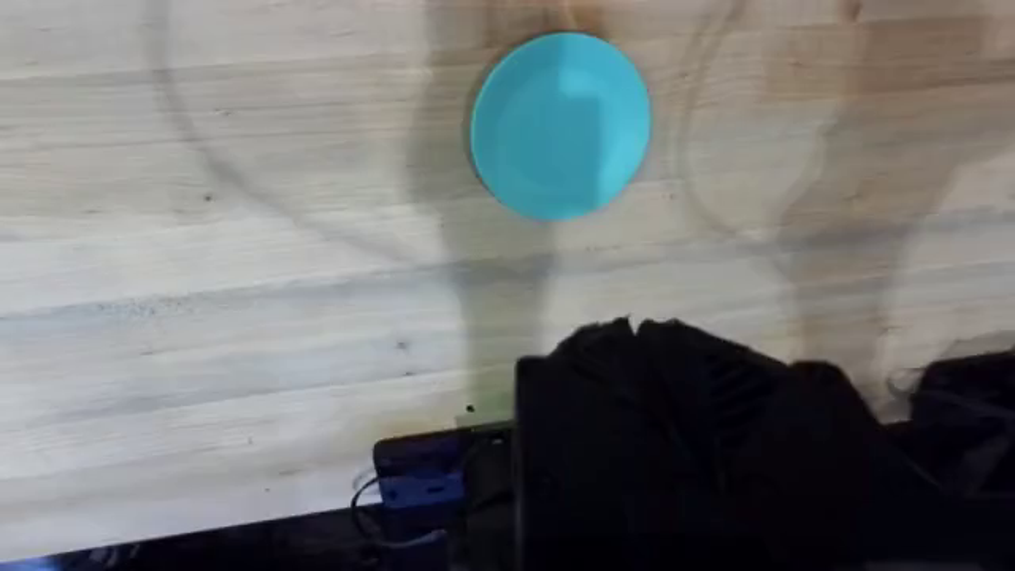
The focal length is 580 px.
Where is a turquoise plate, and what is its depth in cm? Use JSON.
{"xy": [559, 122], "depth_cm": 36.2}
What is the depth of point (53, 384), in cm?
40.1
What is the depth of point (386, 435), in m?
0.47
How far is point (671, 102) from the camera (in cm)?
37.2
